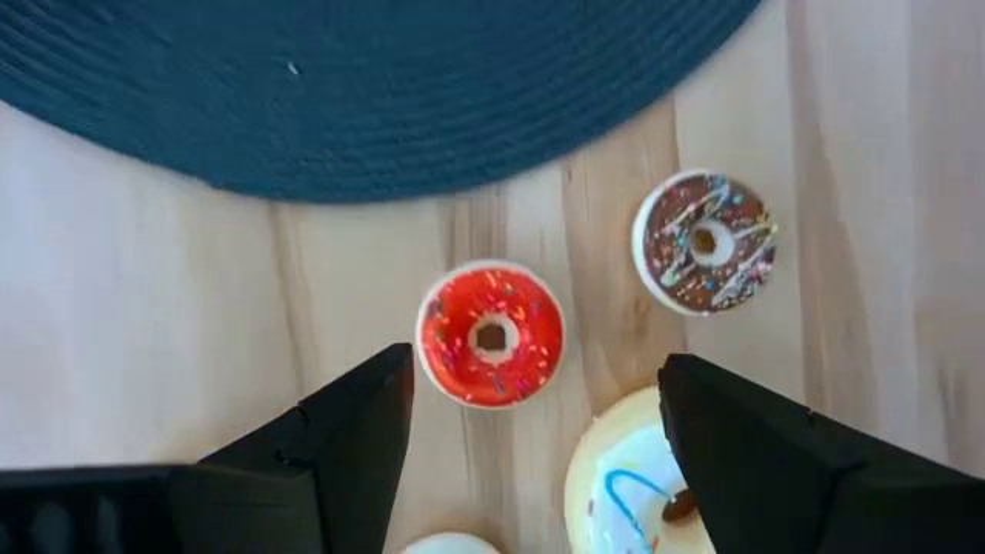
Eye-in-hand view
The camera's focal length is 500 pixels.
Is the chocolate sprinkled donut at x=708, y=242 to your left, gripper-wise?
No
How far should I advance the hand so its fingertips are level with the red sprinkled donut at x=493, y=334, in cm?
5.5 cm
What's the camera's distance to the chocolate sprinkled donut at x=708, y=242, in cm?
17.0 cm
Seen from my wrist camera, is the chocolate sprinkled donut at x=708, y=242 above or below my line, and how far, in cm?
1.0 cm up
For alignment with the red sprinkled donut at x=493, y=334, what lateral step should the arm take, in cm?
1.1 cm to the left
